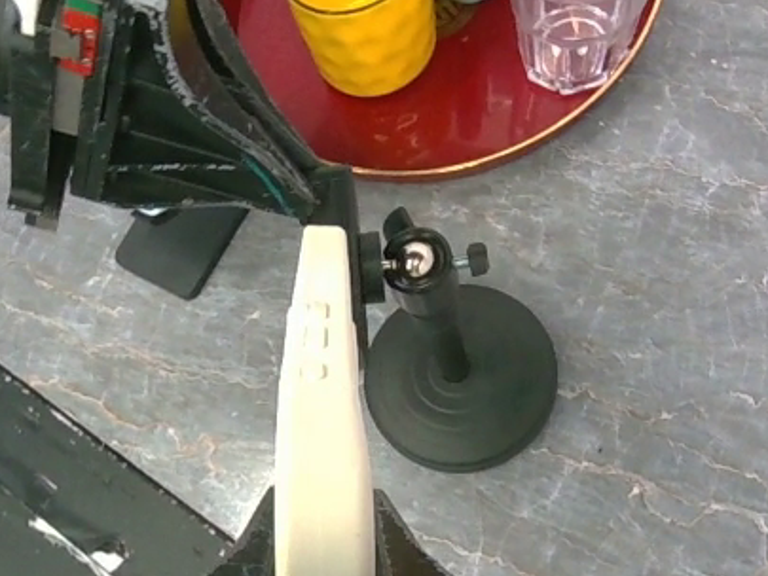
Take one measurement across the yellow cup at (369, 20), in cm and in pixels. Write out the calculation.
Real size ≈ 8.9 cm
Edges: (294, 20), (435, 20)
Size in the image = 435 - 294 = 141 px
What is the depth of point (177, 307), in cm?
50.0
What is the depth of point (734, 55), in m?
0.454
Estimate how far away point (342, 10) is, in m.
0.417
